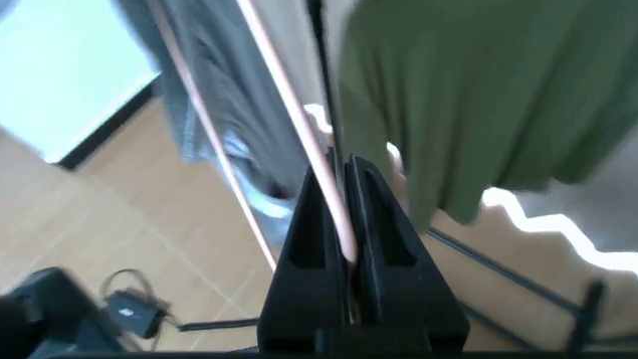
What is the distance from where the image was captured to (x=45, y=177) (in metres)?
1.62

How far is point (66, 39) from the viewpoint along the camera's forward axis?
141.2 centimetres

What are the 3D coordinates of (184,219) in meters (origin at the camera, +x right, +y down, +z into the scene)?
(-0.557, 0.167, 1.341)

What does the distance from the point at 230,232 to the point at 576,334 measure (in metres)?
1.14

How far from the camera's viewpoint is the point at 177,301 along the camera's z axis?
119.5cm

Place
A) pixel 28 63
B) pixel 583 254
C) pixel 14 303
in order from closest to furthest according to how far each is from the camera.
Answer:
1. pixel 14 303
2. pixel 583 254
3. pixel 28 63

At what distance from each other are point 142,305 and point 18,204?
0.99m

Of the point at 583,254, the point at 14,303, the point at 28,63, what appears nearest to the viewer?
the point at 14,303

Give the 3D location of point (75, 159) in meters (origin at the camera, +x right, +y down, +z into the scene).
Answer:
(-1.236, -0.102, 1.629)

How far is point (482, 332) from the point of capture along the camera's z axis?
0.94 m

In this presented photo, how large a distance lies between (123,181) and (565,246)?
1.76m

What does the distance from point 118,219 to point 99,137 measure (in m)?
0.52

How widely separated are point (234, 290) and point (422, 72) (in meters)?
1.03

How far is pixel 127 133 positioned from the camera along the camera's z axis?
1629mm

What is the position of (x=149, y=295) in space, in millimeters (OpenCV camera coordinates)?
(-648, 442, 1228)

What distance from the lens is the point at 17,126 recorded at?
146.3cm

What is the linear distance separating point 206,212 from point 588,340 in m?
1.32

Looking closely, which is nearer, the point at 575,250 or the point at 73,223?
the point at 575,250

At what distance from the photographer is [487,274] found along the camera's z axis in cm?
100.8

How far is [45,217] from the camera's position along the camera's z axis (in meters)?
1.50

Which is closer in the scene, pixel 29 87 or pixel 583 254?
pixel 583 254

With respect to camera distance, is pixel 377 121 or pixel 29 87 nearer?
pixel 377 121

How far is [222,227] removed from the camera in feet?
4.23
